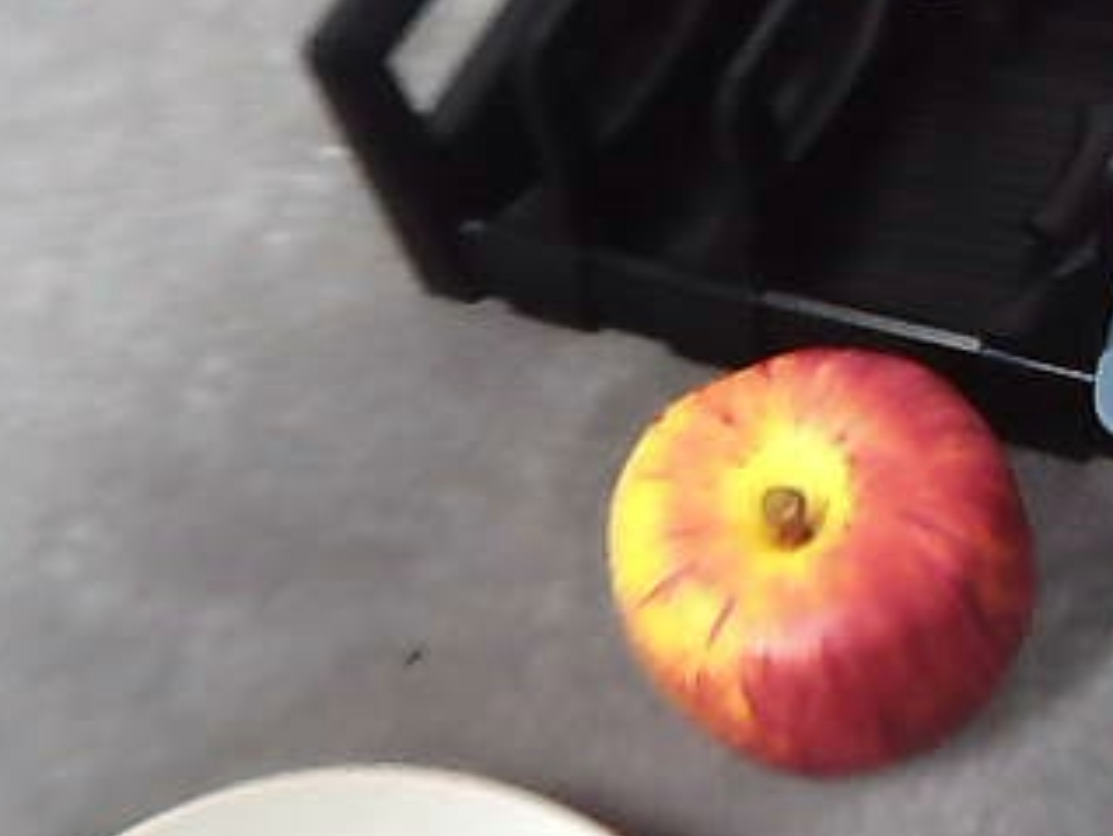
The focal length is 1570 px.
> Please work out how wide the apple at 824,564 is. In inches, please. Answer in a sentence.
Side to side, the width of the apple at 824,564 is about 2.6 inches.
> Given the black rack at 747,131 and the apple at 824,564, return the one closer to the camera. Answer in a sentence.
When the black rack at 747,131 and the apple at 824,564 are compared by distance to the camera, the closer is the apple.
